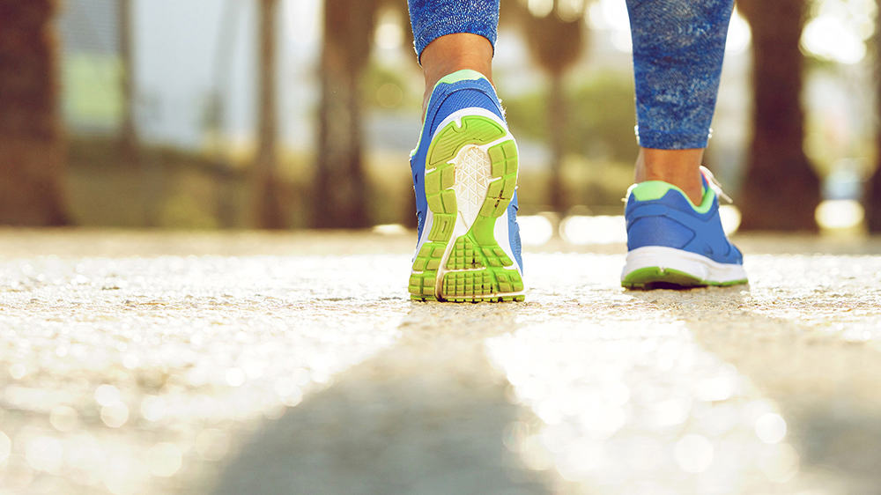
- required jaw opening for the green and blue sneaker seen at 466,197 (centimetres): 8.3
